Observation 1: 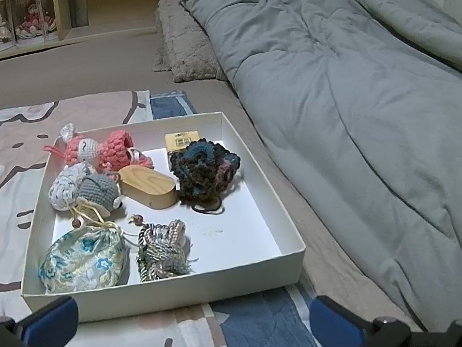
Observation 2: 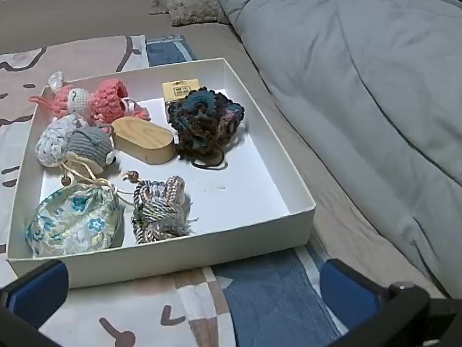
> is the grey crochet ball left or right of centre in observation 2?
left
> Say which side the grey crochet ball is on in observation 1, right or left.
left
